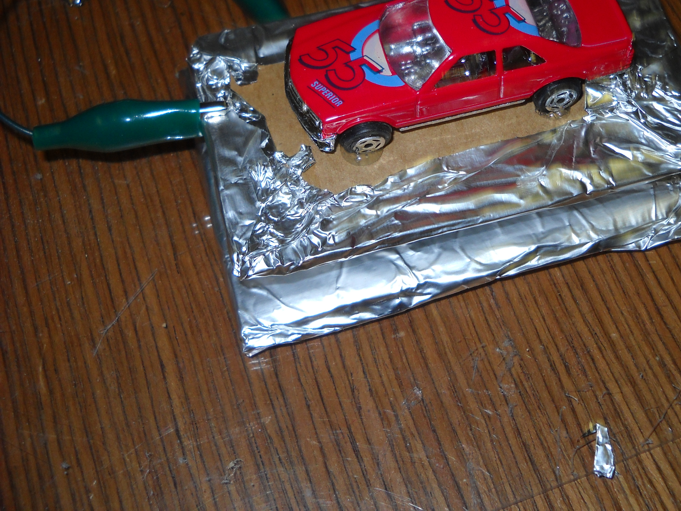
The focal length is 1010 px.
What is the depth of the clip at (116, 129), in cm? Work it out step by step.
Edges: (32, 141), (225, 107)
Real span ≈ 4.8 cm
Span in the image = sqrt((225 - 32)^2 + (141 - 107)^2) = 196 px
Depth = focal length * real span / span in the image = 1010 * 4.8 / 196 = 24.7 cm
